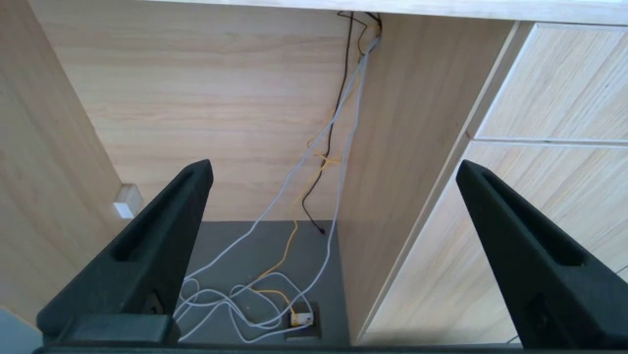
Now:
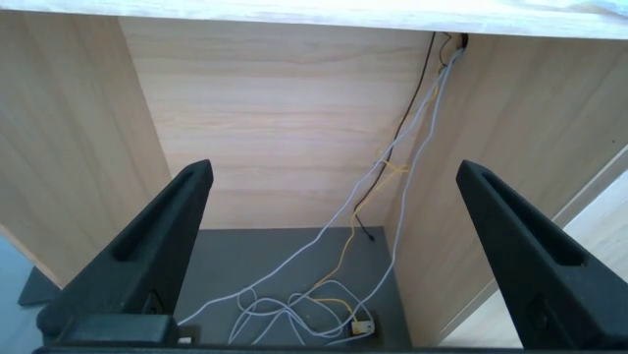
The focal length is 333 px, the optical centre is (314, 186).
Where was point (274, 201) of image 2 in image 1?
[221, 192]
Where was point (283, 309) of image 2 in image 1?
[223, 300]
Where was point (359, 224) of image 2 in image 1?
[308, 218]
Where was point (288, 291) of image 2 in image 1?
[232, 283]
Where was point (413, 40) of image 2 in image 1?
[332, 30]
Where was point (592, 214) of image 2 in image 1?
[448, 198]
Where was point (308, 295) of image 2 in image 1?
[250, 287]
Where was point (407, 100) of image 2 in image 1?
[337, 91]
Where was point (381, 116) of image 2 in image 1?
[313, 107]
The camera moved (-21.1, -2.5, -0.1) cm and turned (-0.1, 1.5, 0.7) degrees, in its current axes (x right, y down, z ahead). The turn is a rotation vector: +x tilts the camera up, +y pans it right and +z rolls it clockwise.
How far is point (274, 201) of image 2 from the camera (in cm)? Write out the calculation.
In image 1: (221, 192)
Lens distortion: small
Corrected for the turn = (221, 192) rotated by (0.1, -1.5, -0.7) degrees = (212, 193)
Shift in x = 212 - 274 = -62 px
Pixels from centre = 212 - 314 = -102 px
Depth = (focal length · move right - pixels from centre · move ahead) / shift = (333 · (-21.1) - (-102) · (-0.1)) / (-62) = (-7026.3 - 10.2) / (-62) = -7036.5 / (-62) = 113.5 cm
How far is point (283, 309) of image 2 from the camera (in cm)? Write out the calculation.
In image 1: (223, 300)
Lens distortion: small
Corrected for the turn = (223, 300) rotated by (0.1, -1.5, -0.7) degrees = (215, 301)
Shift in x = 215 - 283 = -68 px
Pixels from centre = 215 - 314 = -99 px
Depth = (focal length · move right - pixels from centre · move ahead) / shift = (333 · (-21.1) - (-99) · (-0.1)) / (-68) = (-7026.3 - 9.9) / (-68) = -7036.2 / (-68) = 103.5 cm
